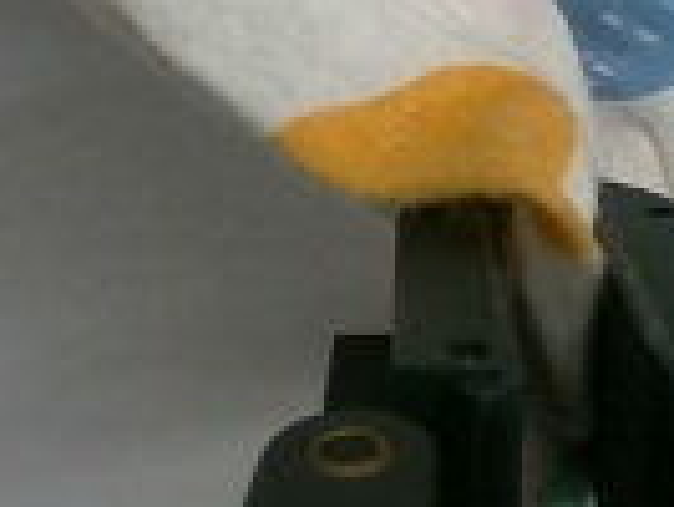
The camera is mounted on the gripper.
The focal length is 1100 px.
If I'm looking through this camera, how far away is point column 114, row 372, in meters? That's 0.171 m.
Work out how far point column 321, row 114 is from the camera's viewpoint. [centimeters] Looks like 9.1 cm.
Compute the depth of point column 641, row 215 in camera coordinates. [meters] The depth is 0.100 m.
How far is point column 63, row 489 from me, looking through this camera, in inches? Around 6.4 in.
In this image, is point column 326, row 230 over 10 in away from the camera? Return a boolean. false
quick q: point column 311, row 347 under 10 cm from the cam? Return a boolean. false
